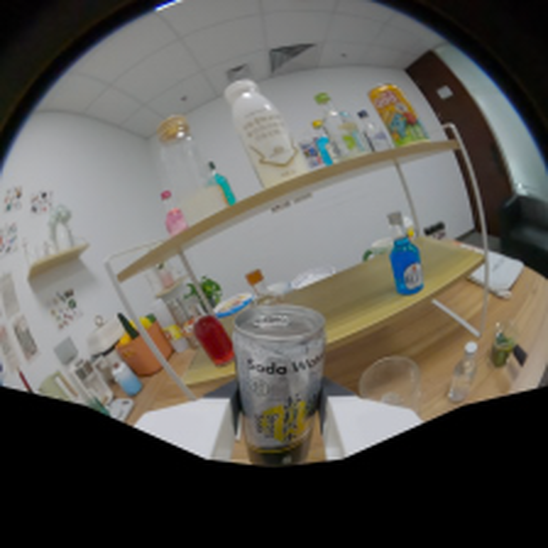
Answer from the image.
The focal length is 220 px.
Query: Estimate how far the point at (x=448, y=199) lies from the point at (x=385, y=228) in the physical scene. (Unit: cm) Roughly is fine.
Result: 113
Query: Tell me how far into the scene the point at (x=311, y=226) sits, measured from the camera. (Unit: cm) Roughly is fine.
Result: 198
Query: Where along the depth axis is the point at (x=412, y=179), counting from the camera? (Unit: cm) Roughly is fine.
Result: 180
Query: distance from camera to the point at (x=233, y=267)? (Unit: cm) Roughly is fine.
Result: 210
Query: Which one is closer up, the point at (x=226, y=240) or the point at (x=272, y=155)?
Result: point at (x=272, y=155)
Query: What's the z-distance of the point at (x=385, y=228) from the camera? (Unit: cm) Roughly is fine.
Result: 197
Query: i need the depth for the point at (x=448, y=199)
(Unit: cm) Roughly is fine.
Result: 182
